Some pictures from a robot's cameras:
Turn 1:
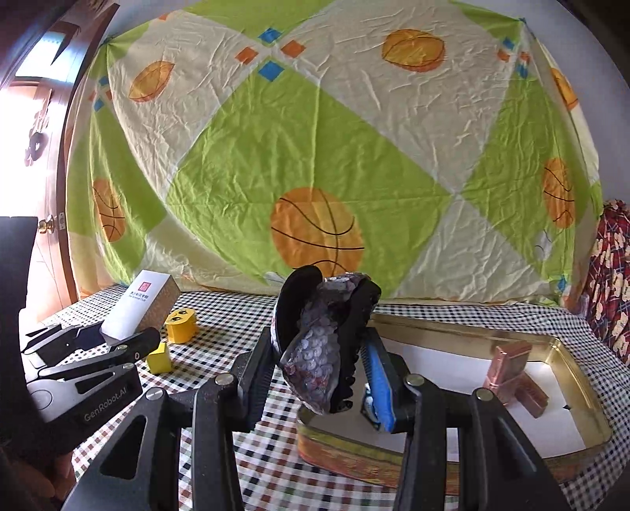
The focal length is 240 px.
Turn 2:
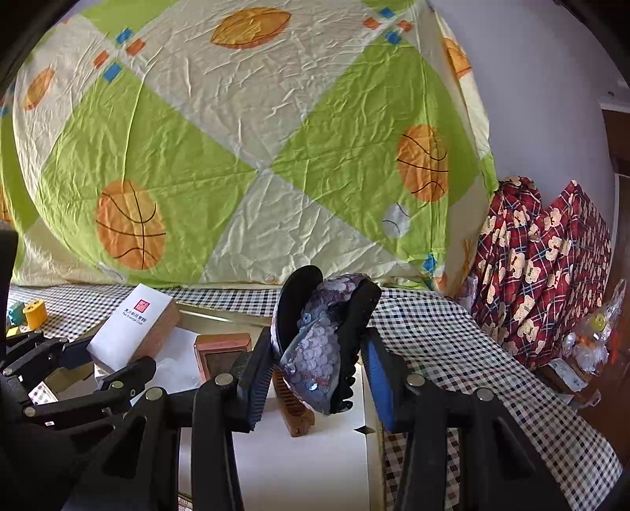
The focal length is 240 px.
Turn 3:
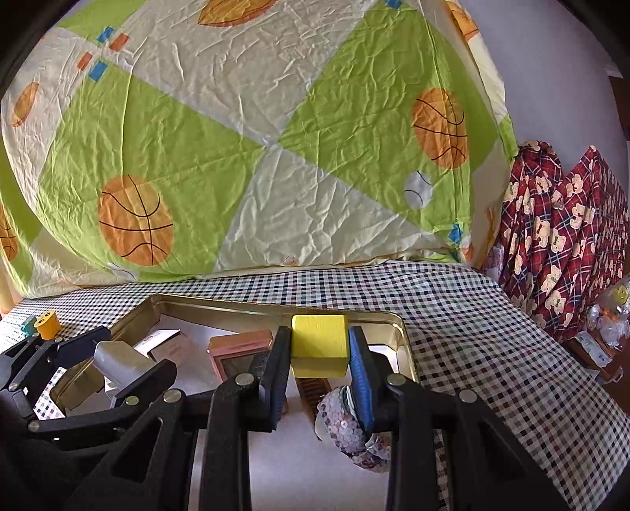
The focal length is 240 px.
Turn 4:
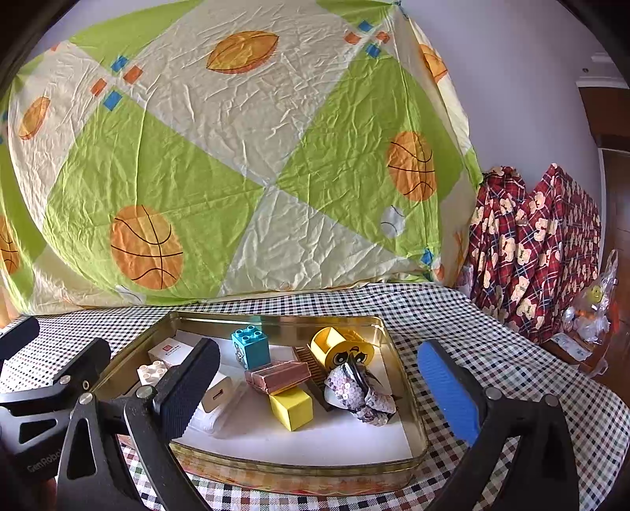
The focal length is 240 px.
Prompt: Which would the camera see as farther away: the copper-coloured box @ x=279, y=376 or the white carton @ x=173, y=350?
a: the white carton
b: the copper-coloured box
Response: a

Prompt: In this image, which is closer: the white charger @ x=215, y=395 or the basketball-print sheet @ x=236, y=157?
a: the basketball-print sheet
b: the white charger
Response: b

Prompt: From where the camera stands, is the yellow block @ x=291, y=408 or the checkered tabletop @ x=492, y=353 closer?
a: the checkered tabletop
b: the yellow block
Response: b

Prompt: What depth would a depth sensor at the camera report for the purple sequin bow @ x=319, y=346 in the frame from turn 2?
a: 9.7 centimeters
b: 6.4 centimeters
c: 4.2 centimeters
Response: a

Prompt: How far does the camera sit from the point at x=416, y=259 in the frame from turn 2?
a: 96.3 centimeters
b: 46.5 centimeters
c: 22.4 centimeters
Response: b

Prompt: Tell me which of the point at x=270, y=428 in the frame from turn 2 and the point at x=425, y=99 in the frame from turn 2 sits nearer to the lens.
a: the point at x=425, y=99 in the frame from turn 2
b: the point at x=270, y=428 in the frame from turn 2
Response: b

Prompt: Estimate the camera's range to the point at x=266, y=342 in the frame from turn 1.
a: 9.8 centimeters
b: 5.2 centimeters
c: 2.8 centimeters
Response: a

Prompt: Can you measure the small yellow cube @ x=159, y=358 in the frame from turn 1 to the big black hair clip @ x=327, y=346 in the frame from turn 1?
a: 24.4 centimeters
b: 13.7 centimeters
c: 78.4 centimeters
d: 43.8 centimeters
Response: a

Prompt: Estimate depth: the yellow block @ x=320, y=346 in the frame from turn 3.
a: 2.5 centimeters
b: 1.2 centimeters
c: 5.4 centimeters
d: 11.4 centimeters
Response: d

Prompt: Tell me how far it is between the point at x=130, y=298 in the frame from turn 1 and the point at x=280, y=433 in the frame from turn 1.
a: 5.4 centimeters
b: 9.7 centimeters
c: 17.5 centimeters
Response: c

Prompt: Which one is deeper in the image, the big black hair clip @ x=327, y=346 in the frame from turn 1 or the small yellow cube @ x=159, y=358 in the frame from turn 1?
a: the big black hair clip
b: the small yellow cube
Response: b

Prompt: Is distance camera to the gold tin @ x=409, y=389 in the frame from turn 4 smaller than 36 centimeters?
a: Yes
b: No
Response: a

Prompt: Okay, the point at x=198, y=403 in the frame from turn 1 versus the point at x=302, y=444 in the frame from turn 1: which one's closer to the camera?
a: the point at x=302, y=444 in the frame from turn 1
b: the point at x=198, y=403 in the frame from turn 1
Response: b

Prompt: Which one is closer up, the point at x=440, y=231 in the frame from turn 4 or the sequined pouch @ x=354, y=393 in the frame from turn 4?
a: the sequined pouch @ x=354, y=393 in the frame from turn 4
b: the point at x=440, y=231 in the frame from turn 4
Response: a

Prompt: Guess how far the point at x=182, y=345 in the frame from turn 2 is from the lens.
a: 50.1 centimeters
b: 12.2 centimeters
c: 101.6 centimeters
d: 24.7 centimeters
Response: d

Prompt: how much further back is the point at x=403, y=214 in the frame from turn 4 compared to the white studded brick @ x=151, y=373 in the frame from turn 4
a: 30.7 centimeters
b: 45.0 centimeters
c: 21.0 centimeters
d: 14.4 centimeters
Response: a

